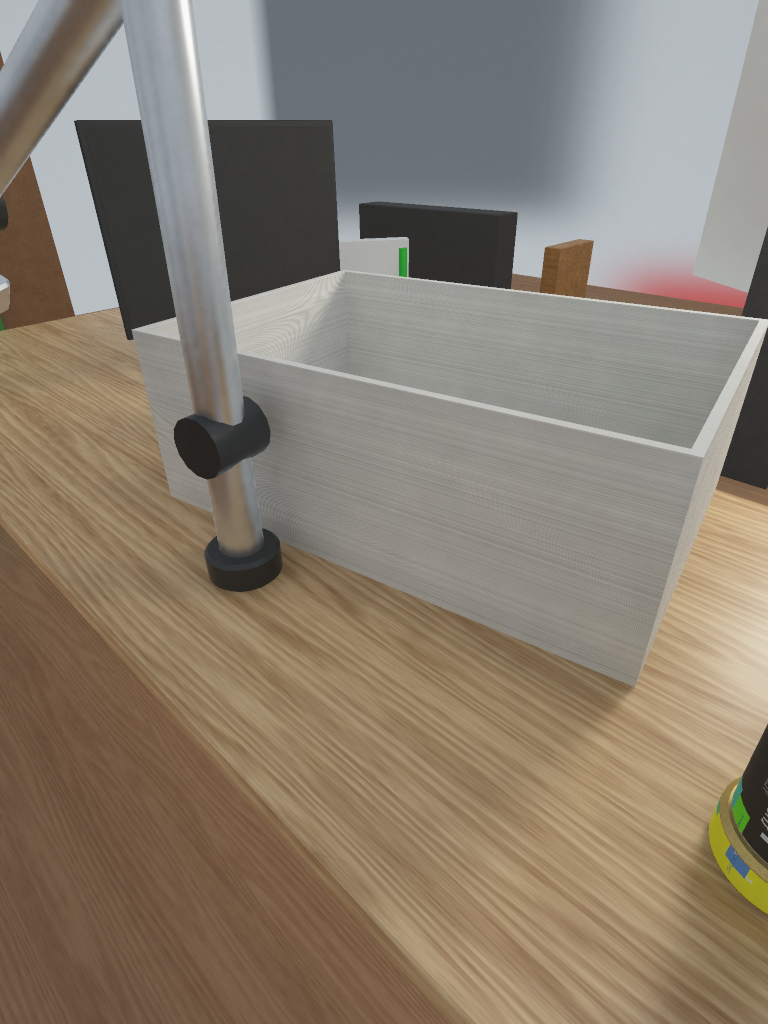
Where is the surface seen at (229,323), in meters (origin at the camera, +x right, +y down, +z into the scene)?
(-0.131, -0.160, 0.511)

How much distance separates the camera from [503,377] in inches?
34.77

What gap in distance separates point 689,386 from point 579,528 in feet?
1.282

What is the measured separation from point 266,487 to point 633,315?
49.6cm

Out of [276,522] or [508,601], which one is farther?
[276,522]

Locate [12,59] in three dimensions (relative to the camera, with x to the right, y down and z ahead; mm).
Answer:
(-294, -358, 476)

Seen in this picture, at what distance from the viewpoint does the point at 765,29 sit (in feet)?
14.550

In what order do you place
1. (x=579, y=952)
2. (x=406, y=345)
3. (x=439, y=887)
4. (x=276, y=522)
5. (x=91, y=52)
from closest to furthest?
(x=579, y=952)
(x=439, y=887)
(x=91, y=52)
(x=276, y=522)
(x=406, y=345)

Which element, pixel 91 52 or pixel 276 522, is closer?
pixel 91 52

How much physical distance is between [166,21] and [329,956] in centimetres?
120.8

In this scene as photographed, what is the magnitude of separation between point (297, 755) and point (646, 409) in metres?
0.615

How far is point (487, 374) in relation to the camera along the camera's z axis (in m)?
0.896

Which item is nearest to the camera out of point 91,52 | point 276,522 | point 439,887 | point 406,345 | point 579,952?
point 579,952

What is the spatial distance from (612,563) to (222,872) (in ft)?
3.298

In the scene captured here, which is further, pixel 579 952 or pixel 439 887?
pixel 439 887

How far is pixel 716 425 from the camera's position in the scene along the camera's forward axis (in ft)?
1.446

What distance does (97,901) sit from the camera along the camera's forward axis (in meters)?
1.066

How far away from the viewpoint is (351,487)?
600mm

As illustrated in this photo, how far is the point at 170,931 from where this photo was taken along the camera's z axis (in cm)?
102.4

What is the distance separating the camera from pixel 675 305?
14.944 feet

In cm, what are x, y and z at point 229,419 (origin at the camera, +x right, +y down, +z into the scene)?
(-14.0, -8.4, 54.6)

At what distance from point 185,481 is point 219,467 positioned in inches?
9.60

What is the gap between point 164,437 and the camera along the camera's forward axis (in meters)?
0.748
